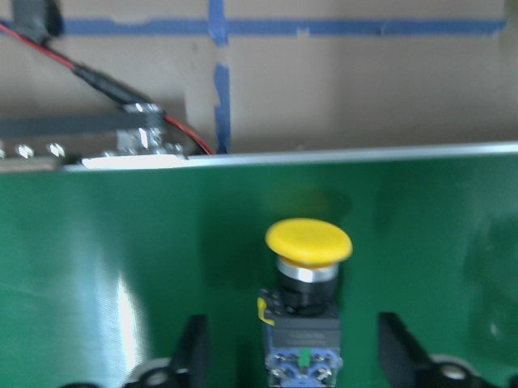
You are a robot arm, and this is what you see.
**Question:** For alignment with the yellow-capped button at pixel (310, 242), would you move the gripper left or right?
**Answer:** right

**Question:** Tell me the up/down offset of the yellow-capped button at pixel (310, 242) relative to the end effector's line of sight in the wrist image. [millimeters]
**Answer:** 32 up

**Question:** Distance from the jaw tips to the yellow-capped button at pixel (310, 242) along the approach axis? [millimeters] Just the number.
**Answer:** 23

